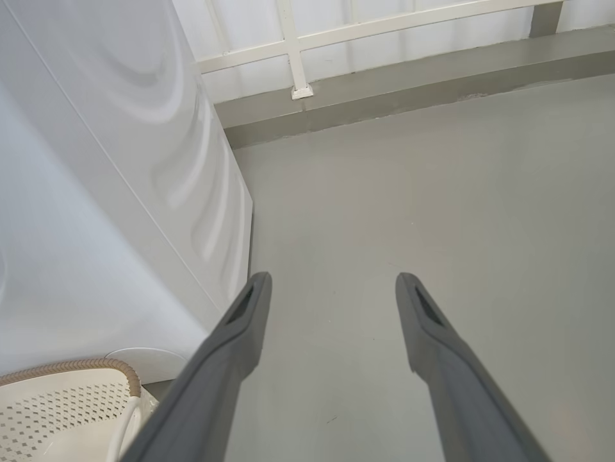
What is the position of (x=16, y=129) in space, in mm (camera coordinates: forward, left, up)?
(203, 187, 65)

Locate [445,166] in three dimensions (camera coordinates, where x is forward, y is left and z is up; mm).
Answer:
(699, -313, 146)

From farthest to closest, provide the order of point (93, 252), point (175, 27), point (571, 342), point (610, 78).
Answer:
1. point (610, 78)
2. point (175, 27)
3. point (571, 342)
4. point (93, 252)

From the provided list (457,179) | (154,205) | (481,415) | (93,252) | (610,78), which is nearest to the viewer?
(481,415)

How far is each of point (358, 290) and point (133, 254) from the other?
1.147ft

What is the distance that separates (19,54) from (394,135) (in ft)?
2.552

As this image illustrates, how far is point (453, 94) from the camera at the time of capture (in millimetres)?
886

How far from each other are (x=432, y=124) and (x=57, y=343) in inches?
34.92

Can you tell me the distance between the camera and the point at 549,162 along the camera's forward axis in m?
0.634

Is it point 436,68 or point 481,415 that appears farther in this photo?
point 436,68

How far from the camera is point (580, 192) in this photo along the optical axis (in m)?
0.561

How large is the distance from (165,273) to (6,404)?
33.4 centimetres

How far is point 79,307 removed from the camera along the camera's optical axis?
0.333 metres

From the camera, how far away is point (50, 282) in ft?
0.996

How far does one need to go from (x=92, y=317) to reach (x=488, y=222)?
2.024 ft

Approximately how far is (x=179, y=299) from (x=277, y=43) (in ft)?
2.655

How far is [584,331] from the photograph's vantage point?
15.68 inches

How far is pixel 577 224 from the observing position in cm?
51.5

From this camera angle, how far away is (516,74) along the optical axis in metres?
0.855

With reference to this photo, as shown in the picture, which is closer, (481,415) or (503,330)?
(481,415)

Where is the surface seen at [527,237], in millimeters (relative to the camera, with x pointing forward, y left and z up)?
(521, -380, -11)

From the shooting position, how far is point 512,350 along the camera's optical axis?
40.7 centimetres

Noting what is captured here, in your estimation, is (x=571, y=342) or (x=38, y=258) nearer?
(x=38, y=258)
